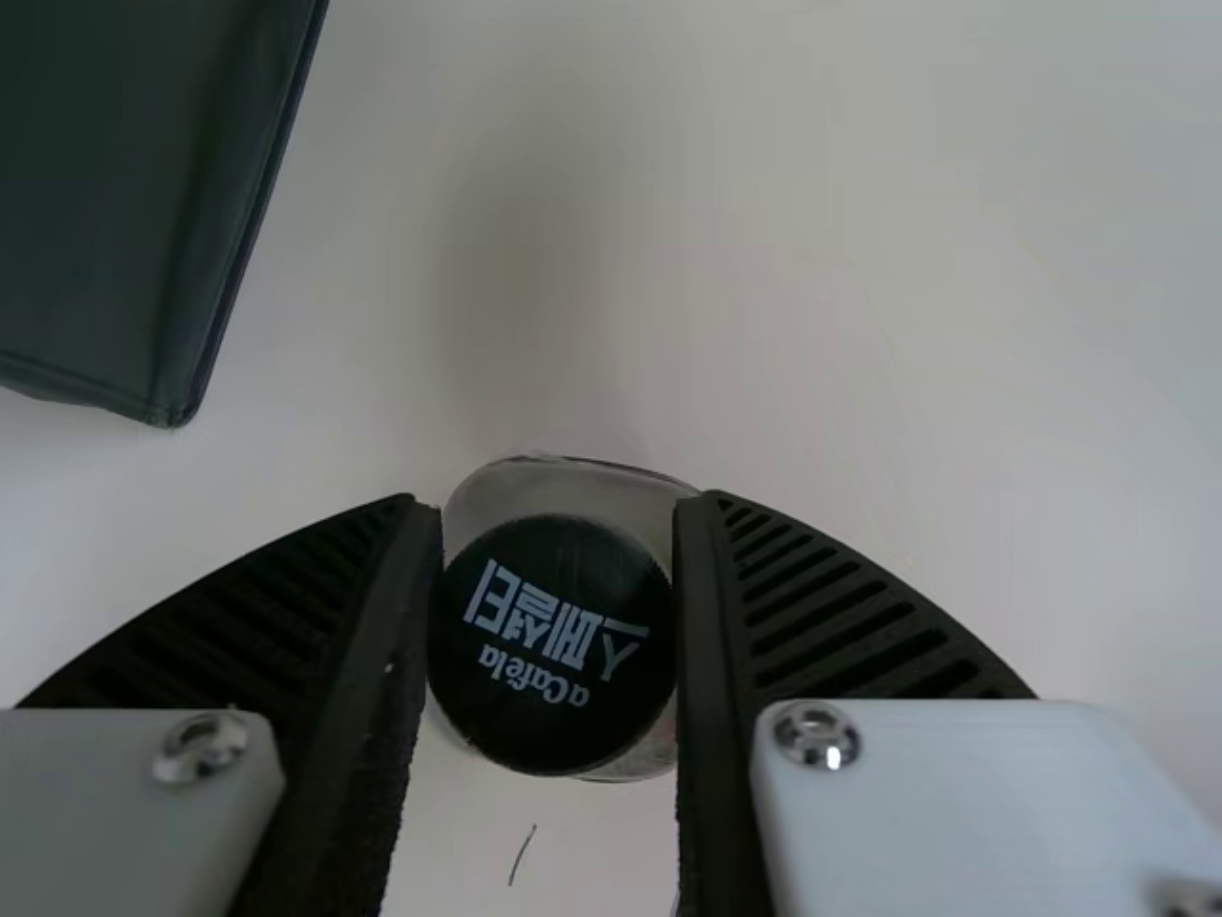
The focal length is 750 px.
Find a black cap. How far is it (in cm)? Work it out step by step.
Location: (554, 616)
Opposite edges: (551, 516), (551, 774)
Apparent size = 774 - 516 = 258 px
Physical size ≈ 3.9 cm
Distance from the camera = focal length × physical size / apparent size = 750 × 3.9 / 258 = 11.3 cm
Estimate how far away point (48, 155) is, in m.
0.23
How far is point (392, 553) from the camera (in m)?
0.11
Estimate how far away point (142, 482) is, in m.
0.30
